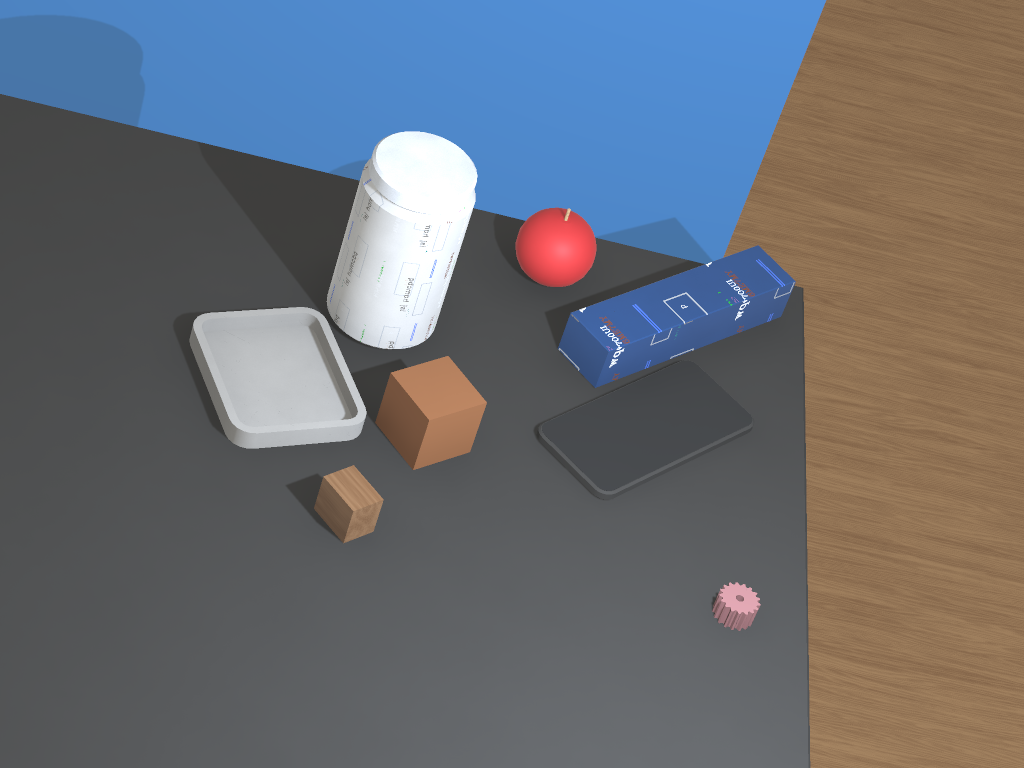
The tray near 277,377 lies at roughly 2.04 m from the camera.
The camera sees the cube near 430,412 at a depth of 1.99 m.
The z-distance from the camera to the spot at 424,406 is 1.99 m.
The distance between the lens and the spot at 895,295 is 3.80 m.
